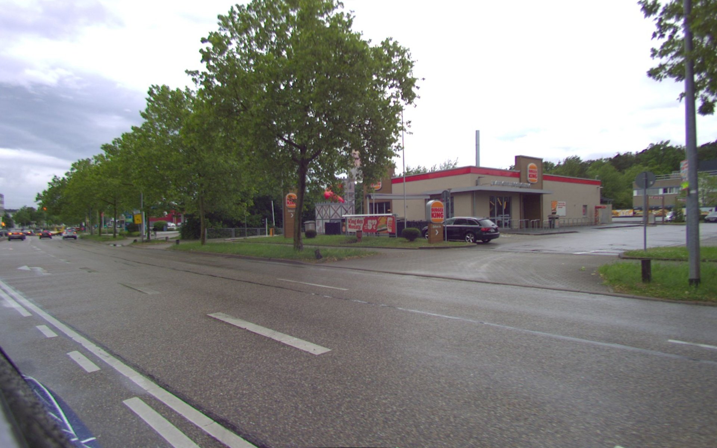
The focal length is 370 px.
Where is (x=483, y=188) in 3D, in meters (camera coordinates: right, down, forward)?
(10.11, -2.60, 28.80)

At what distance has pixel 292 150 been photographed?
60.9ft

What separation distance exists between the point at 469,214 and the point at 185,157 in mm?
21408

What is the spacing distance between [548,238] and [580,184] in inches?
896

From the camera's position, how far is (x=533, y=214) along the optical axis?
36.8 metres

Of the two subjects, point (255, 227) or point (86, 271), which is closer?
point (86, 271)

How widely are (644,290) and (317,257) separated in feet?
37.5

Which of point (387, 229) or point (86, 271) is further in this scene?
point (387, 229)

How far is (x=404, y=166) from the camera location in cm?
2255

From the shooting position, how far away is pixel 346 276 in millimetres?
11797

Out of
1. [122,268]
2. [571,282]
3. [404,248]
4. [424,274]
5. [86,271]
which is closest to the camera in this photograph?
[571,282]

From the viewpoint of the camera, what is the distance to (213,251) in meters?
22.8

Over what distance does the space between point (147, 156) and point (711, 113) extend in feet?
90.9

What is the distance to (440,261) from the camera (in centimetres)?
1443

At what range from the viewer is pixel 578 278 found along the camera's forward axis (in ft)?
32.7

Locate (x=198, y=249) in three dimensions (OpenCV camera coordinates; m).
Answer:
(-10.49, 1.80, 25.27)

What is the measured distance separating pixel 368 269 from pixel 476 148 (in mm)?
36423

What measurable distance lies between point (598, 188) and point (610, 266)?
133 feet

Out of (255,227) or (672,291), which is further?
(255,227)

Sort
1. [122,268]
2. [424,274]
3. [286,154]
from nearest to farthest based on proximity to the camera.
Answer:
[424,274] → [122,268] → [286,154]

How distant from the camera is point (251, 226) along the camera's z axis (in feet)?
139

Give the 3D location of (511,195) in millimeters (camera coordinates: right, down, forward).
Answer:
(14106, -2387, 33195)

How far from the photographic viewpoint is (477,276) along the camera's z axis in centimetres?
1082
